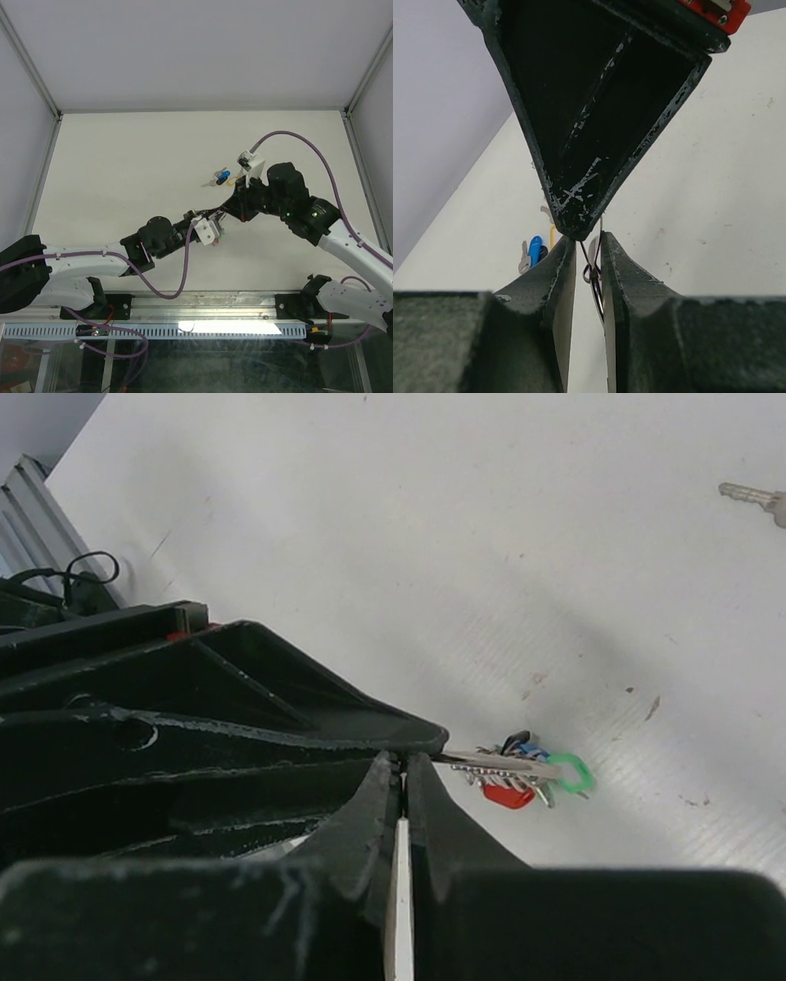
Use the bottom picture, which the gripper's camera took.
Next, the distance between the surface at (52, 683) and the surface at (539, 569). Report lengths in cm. 29.2 cm
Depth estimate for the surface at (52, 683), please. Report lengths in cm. 13.6 cm
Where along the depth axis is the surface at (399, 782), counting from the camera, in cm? 12.3 cm
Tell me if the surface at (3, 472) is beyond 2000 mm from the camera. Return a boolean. false
